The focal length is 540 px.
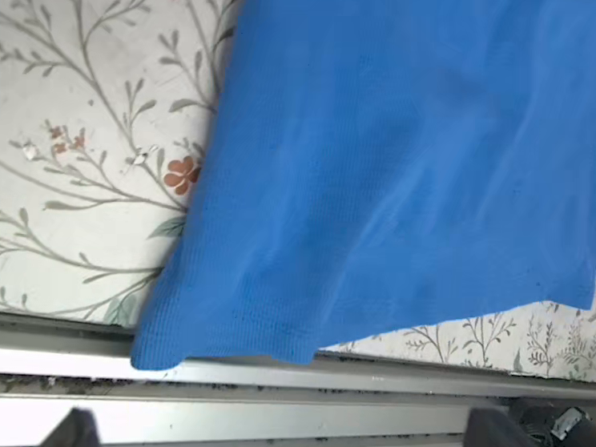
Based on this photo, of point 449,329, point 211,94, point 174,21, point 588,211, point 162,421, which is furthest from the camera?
point 588,211

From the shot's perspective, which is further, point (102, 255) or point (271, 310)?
point (271, 310)

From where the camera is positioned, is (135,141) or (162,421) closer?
(135,141)

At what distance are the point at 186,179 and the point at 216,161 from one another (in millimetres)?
15

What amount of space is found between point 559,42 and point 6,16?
30.6cm

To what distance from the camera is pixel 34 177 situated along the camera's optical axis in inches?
7.42

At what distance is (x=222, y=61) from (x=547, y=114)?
0.771ft

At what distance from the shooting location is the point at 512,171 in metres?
0.347

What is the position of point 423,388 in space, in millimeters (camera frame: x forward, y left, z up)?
(380, -82, -99)

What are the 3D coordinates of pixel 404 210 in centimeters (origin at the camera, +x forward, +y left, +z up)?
(29.5, -5.7, 0.9)

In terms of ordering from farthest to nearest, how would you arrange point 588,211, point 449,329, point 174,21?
point 588,211
point 449,329
point 174,21

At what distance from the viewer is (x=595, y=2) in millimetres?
331

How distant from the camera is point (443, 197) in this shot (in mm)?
312

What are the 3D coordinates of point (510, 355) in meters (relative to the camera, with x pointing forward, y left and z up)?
(0.438, -0.163, -0.091)

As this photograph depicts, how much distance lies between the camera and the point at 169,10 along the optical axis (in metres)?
0.191

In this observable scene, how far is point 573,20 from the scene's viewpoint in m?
0.326

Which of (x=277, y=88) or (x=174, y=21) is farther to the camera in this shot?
(x=277, y=88)

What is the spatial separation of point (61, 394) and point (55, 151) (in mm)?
98

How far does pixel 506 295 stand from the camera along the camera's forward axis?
0.395 metres

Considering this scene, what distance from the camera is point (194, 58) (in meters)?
0.204

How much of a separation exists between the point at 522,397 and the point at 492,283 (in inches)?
5.53

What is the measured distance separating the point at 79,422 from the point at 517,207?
327mm

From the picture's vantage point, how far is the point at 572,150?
0.378m
